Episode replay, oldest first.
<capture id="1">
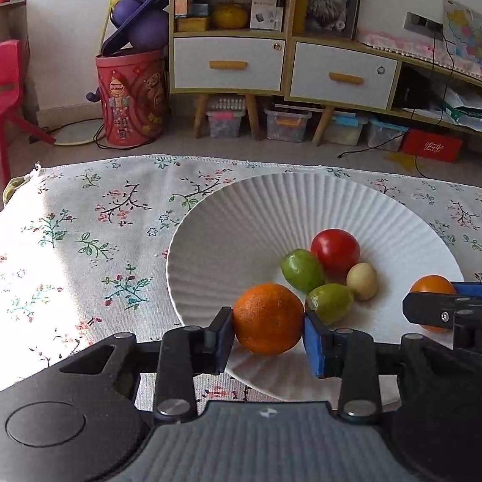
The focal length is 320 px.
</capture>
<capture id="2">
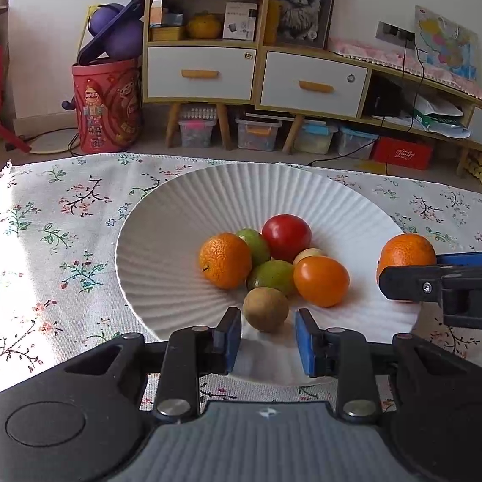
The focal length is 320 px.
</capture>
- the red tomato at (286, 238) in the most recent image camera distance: 230 mm
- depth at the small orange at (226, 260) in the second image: 194 mm
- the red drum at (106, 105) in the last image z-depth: 918 mm
